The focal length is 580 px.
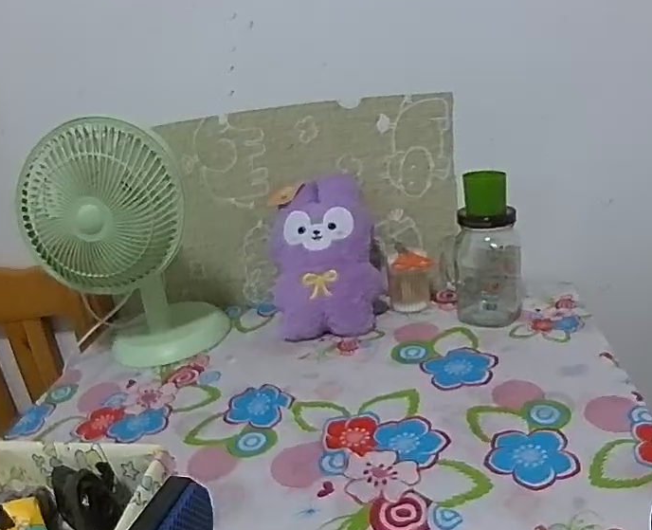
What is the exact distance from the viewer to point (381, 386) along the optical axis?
0.603m

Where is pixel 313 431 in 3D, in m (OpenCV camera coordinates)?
(-0.015, 0.158, 0.543)

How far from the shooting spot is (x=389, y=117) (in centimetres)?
78.5

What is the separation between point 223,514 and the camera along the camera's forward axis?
1.463 ft

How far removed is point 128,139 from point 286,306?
0.286 metres

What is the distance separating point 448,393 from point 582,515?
0.212 metres

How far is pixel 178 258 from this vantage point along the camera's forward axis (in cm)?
88.8

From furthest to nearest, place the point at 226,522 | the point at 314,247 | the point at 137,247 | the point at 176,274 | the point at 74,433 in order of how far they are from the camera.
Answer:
the point at 176,274, the point at 314,247, the point at 137,247, the point at 74,433, the point at 226,522

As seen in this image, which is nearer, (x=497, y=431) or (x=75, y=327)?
(x=497, y=431)

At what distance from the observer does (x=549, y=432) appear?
1.574ft

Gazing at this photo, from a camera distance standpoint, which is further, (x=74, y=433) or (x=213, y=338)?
(x=213, y=338)

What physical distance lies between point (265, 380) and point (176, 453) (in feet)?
0.486

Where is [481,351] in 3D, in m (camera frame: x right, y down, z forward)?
(0.176, 0.097, 0.641)

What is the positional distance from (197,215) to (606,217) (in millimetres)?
603

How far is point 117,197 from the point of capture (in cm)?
63.1

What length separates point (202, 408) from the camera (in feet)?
2.030

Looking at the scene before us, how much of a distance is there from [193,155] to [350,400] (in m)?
0.447

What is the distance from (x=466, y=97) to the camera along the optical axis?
75.9 centimetres

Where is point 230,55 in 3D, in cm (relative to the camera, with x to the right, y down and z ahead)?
(-14.1, -29.4, 78.1)

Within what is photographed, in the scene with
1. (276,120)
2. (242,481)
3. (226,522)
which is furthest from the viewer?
(276,120)

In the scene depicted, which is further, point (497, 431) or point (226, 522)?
point (497, 431)

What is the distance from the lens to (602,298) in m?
0.818

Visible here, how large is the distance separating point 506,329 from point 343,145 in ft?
1.103
